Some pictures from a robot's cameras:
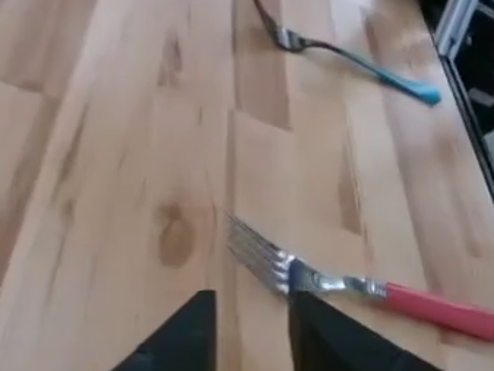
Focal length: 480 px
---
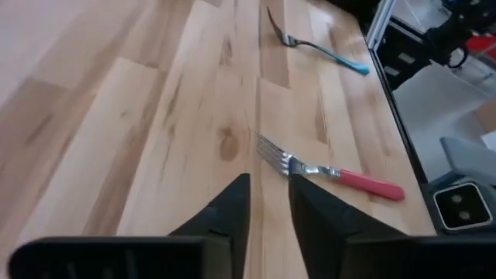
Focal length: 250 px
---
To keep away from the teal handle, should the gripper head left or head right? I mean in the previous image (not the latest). Left.
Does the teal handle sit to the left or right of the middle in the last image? Right.
